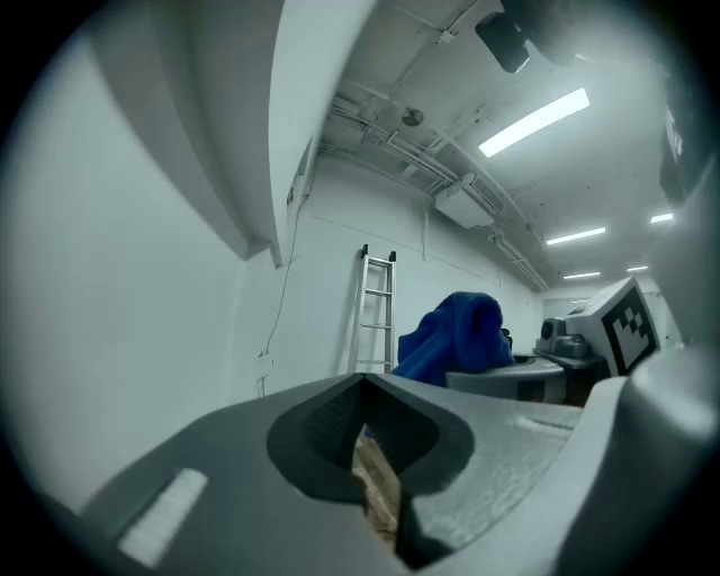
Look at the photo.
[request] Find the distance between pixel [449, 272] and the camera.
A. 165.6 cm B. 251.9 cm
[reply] B. 251.9 cm
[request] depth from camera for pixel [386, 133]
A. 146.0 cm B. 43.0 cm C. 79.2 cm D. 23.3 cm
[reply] A. 146.0 cm
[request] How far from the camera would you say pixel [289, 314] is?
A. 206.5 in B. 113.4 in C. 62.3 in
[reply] C. 62.3 in
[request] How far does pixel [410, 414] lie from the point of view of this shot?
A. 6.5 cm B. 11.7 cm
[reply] A. 6.5 cm
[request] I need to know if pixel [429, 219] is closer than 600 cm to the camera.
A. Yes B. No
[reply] A. Yes
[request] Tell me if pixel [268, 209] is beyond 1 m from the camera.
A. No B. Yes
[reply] A. No
